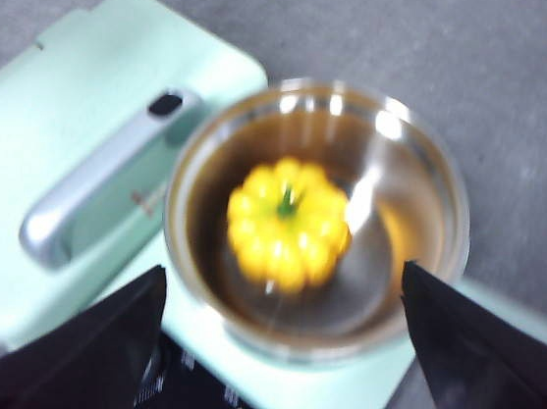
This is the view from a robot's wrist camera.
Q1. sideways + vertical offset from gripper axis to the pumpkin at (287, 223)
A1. right by 0.2 cm / down by 5.1 cm

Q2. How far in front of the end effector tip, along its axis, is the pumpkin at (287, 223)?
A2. 12.9 cm

